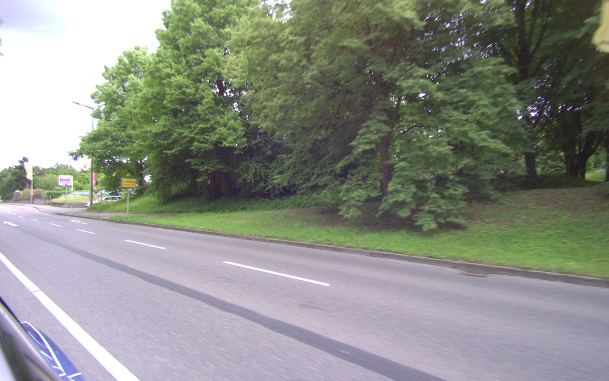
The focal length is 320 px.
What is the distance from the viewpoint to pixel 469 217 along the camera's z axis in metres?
10.5

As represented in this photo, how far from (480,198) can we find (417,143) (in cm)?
413

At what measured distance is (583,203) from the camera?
1008 cm

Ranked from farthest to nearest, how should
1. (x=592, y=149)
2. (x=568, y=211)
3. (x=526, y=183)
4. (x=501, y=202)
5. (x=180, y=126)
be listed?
1. (x=592, y=149)
2. (x=180, y=126)
3. (x=526, y=183)
4. (x=501, y=202)
5. (x=568, y=211)

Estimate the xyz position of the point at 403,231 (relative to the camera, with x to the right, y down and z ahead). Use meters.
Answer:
(3.50, 1.38, 10.70)

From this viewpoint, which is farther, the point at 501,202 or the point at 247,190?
the point at 247,190

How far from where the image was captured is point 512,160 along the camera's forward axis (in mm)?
11442

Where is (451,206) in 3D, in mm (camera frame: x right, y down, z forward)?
(4647, 524, 9718)

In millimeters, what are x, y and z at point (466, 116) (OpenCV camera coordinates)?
(4935, -2109, 9355)

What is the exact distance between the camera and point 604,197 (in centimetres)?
1007

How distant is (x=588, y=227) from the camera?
342 inches

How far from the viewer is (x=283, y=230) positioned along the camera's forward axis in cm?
1200

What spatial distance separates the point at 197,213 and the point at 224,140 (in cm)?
484

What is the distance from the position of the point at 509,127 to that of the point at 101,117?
36.4 m

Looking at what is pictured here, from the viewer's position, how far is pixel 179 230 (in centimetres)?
1499

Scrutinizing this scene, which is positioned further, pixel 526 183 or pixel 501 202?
pixel 526 183

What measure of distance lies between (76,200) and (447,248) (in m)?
50.4

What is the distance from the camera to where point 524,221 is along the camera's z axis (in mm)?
9680

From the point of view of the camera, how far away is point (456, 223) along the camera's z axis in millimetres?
10589

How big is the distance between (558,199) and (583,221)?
5.24 feet

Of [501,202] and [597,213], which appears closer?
[597,213]

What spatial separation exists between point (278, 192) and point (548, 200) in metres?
14.9

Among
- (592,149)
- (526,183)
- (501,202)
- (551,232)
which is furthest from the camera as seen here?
(592,149)
